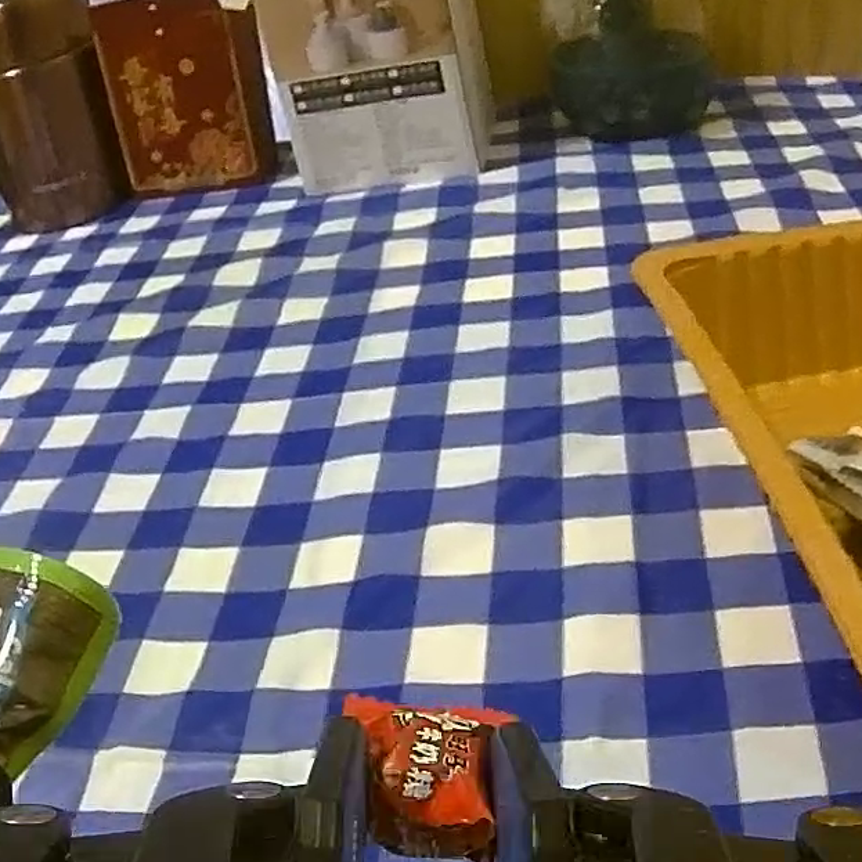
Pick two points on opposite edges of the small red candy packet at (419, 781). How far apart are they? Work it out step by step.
Physical span ≈ 1.9 cm
Opposite edges: (412, 855), (427, 709)
Span in pixels = √((427 - 412)² + (855 - 709)²) = 147 px
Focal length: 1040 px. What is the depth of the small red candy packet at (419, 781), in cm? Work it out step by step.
Distance from the camera = focal length × physical span / span in pixels = 1040 × 1.9 / 147 = 13.4 cm
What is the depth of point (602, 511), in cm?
40.5
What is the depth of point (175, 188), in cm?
76.4
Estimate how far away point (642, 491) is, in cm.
40.8
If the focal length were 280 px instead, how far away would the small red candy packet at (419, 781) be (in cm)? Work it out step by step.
Distance from the camera = focal length × physical span / span in pixels = 280 × 1.9 / 147 = 3.6 cm
